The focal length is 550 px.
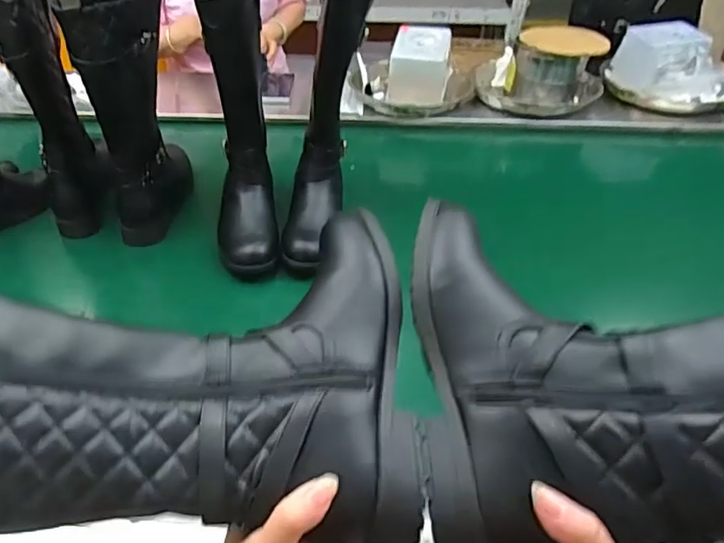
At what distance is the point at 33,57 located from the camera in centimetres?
63.4

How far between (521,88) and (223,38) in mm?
729

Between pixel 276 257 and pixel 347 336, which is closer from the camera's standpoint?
pixel 347 336

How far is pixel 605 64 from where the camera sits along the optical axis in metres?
1.24

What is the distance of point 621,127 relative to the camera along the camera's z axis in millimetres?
1195

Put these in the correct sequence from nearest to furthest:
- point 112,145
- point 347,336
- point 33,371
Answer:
point 33,371, point 347,336, point 112,145

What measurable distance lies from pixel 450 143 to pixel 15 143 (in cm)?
98.3

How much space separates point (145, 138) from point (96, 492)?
1.779 ft

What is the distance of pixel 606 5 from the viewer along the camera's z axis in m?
1.34

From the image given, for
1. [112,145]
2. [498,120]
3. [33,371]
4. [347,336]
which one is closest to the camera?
[33,371]

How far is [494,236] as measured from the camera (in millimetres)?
1352

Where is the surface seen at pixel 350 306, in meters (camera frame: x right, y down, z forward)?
(-0.011, 0.025, 0.400)

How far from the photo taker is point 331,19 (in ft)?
2.14

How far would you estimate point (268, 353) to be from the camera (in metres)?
0.36

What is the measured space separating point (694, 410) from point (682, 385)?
14 millimetres

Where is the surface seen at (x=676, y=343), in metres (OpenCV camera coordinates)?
(0.183, 0.043, 0.366)

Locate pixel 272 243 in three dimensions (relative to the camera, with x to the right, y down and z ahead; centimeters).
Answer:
(-13.0, -4.0, 76.6)

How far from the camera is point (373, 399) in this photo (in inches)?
14.19

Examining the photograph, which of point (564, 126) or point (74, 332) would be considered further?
point (564, 126)

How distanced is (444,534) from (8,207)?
0.79 meters

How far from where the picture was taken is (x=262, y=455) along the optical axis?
329mm

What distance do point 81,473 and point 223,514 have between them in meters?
0.09

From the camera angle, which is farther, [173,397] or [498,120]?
[498,120]
